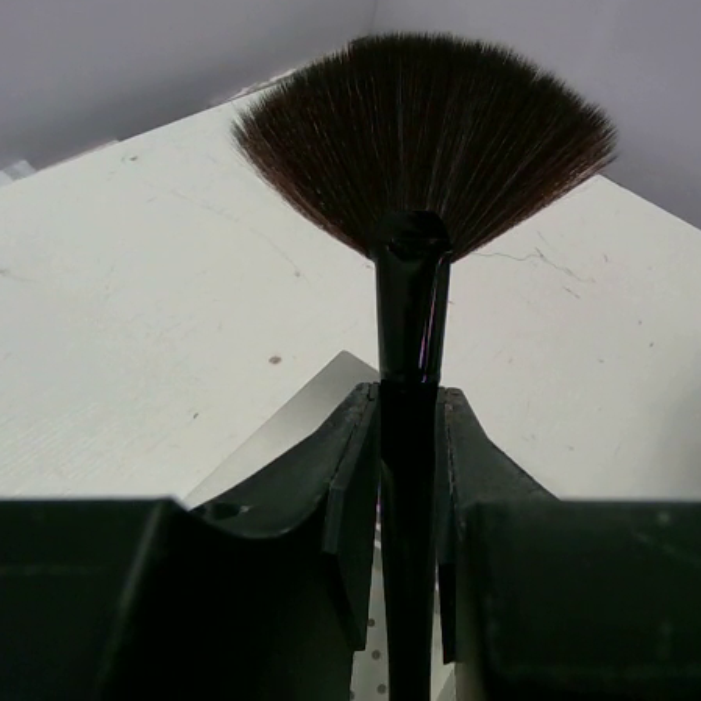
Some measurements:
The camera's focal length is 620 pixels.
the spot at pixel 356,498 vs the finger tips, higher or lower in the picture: lower
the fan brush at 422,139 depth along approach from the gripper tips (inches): 1.2
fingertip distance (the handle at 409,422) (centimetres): 1.6
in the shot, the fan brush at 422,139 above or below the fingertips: above
